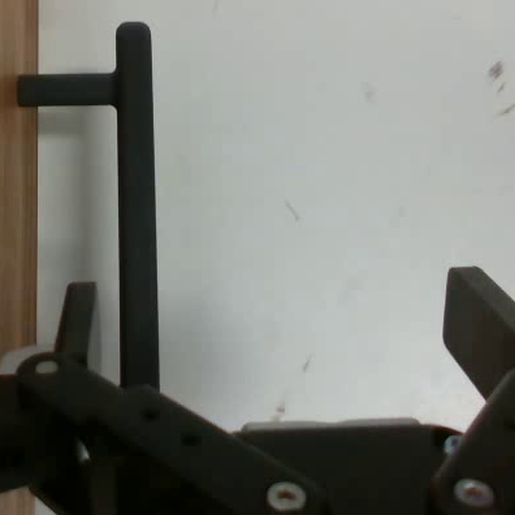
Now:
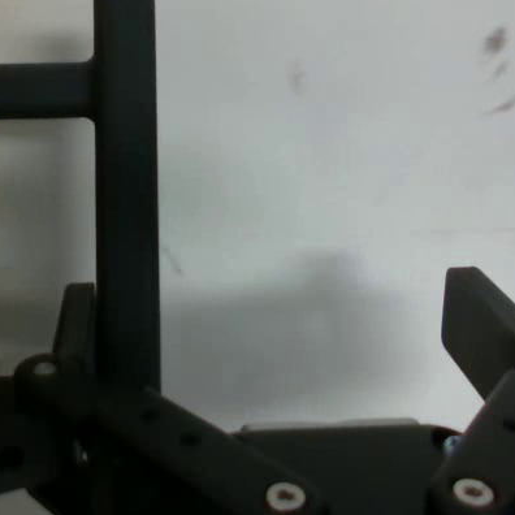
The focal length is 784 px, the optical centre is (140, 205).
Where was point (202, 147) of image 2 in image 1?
[308, 139]
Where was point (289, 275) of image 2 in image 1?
[370, 221]
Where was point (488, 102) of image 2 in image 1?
[494, 108]
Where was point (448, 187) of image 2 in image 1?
[472, 162]
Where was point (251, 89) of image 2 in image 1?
[339, 101]
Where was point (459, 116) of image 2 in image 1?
[477, 117]
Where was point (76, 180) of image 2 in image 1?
[223, 161]
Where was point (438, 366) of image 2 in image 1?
hidden
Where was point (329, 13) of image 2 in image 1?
[388, 53]
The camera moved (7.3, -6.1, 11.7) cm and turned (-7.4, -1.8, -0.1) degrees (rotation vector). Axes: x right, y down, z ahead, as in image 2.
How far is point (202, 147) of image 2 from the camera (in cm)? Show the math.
Same point in image 1: (308, 139)
Lens distortion: small
Corrected for the turn = (308, 139) rotated by (7.4, 1.8, 0.1) degrees = (338, 35)
Parallax in x = 338 - 202 = 136 px
Pixels from centre = 338 - 140 = 198 px
Depth = (focal length * move right - pixels from centre * move ahead) / parallax = (784 * 7.3 - 198 * 11.7) / 136 = (5723.2 - 2316.6) / 136 = 3406.6 / 136 = 25.0 cm
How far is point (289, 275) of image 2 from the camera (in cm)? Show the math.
Same point in image 1: (370, 221)
Lens distortion: small
Corrected for the turn = (370, 221) rotated by (7.4, 1.8, 0.1) degrees = (399, 119)
Parallax in y = 119 - 275 = -156 px
Pixels from centre = 119 - 205 = -86 px
Depth = (focal length * move down - pixels from centre * move ahead) / parallax = (784 * (-6.1) - (-86) * 11.7) / (-156) = (-4782.4 - (-1006.2)) / (-156) = -3776.2 / (-156) = 24.2 cm
